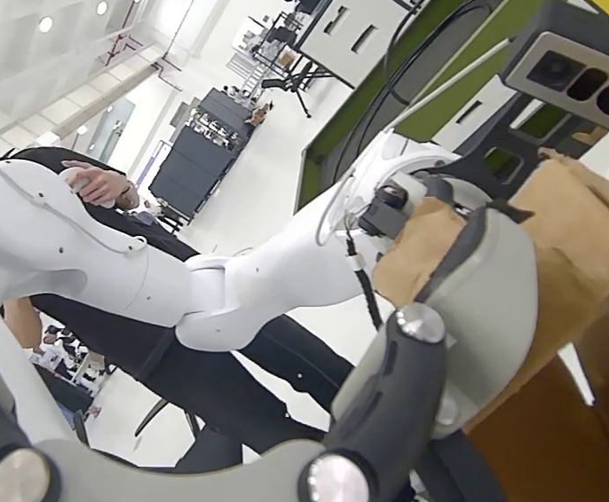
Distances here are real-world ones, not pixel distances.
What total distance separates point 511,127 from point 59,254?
1.201ft

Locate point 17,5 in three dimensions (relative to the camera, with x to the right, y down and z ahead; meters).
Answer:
(-3.727, -3.213, 4.458)

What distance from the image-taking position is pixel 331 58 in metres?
1.75

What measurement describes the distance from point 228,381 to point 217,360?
0.180 ft

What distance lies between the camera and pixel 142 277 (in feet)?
1.42

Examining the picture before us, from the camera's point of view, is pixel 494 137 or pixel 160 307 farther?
pixel 160 307

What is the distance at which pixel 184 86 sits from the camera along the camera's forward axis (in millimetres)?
6098

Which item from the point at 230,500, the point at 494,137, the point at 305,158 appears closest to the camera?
the point at 230,500

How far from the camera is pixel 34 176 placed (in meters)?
0.35

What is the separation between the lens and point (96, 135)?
232.79 inches

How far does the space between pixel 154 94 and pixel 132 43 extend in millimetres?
1047

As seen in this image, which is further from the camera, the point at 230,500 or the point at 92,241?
the point at 92,241

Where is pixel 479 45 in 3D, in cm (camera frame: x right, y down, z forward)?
(21.6, -25.7, 56.1)

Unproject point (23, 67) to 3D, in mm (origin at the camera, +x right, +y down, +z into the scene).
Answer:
(-4049, -2627, 5087)

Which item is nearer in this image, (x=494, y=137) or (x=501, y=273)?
(x=501, y=273)

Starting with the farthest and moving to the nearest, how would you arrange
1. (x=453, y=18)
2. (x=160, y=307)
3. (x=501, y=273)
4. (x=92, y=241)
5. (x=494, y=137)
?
(x=453, y=18), (x=160, y=307), (x=92, y=241), (x=494, y=137), (x=501, y=273)

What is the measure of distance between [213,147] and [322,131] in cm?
444.9

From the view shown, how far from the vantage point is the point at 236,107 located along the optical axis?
525.3cm

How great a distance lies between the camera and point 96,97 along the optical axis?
225.21 inches

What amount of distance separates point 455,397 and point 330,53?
1.86 metres

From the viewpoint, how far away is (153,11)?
5986 mm

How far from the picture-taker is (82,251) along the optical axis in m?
0.38

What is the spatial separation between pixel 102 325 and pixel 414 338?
0.91 metres
